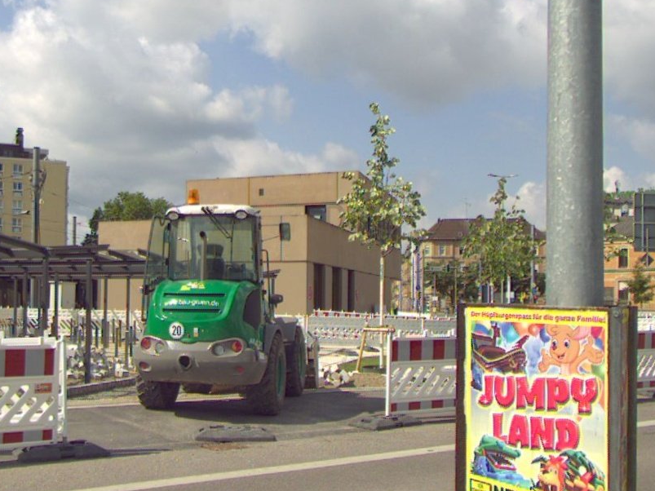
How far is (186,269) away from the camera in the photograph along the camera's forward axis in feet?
33.8

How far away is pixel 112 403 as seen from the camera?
10328mm

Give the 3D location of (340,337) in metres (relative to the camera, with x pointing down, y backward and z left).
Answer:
(3.00, -27.82, -0.35)

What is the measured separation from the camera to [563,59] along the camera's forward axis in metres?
3.18

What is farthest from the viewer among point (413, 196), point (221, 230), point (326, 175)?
point (326, 175)

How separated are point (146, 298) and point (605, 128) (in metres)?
7.62

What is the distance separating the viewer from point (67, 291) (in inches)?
1171

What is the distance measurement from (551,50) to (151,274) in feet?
26.7

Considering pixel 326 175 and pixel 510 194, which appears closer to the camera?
pixel 510 194

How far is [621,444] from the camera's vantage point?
8669 millimetres

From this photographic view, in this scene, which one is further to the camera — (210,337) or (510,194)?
(510,194)

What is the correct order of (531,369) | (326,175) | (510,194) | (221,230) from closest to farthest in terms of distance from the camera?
(531,369) < (221,230) < (510,194) < (326,175)

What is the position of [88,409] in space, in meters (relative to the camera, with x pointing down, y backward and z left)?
(2.01, -9.85, 3.04)

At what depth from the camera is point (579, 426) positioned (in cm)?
997

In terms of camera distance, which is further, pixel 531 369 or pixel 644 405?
pixel 644 405

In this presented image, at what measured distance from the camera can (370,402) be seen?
11.4 meters

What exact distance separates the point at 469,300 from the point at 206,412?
24.3ft

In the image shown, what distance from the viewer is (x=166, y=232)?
10.7m

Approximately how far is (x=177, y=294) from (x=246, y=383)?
147 centimetres

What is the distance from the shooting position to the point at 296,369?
12.8m

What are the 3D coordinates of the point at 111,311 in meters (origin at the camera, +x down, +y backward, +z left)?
(2.31, -28.72, 7.94)

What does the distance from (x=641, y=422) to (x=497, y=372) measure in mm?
8005

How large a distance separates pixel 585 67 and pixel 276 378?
8.26 meters
